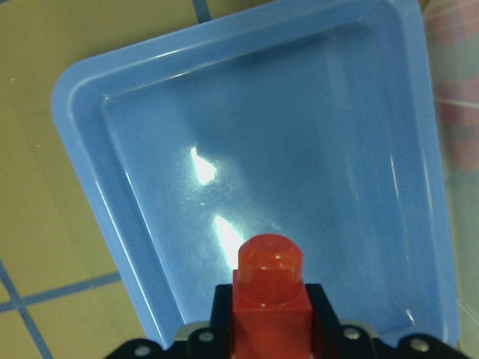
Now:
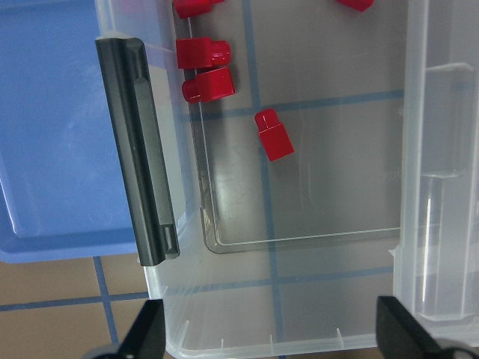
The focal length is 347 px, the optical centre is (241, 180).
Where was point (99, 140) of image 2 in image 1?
[319, 239]
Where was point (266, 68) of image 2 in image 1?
out of view
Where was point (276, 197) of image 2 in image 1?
out of view
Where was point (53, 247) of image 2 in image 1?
out of view
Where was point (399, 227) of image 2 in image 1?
out of view
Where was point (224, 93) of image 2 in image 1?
out of view
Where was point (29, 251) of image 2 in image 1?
out of view
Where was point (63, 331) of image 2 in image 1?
out of view
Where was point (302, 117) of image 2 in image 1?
out of view
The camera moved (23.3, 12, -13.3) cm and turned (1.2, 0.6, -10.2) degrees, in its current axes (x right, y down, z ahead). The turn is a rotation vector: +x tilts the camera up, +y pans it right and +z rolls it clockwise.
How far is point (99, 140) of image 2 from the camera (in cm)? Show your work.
In image 1: (319, 239)
Lens distortion: small
With the camera's turn undone = (319, 239) rotated by (-1.2, -0.6, 10.2) degrees = (303, 259)
Parallax in x = 303 - 99 = 204 px
Pixels from centre = 303 - 241 = 62 px
Depth = (focal length * move right - pixels from centre * move ahead) / parallax = (347 * 23.3 - 62 * (-13.3)) / 204 = (8085.1 - (-824.6)) / 204 = 8909.7 / 204 = 43.7 cm
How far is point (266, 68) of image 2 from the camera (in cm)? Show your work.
In image 1: out of view, so can't triangulate
Depth by eye: about 41.9 cm
